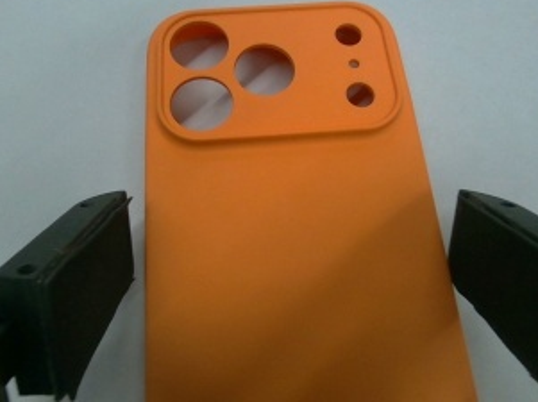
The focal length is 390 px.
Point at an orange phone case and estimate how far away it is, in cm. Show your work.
Pixel: (292, 215)
Edges: (147, 201), (433, 201)
Span in pixels = 433 - 147 = 286 px
Actual span ≈ 6.8 cm
Depth = focal length × actual span / span in pixels = 390 × 6.8 / 286 = 9.3 cm
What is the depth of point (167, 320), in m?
0.08
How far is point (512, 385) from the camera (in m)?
0.10
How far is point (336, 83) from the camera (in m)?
0.10
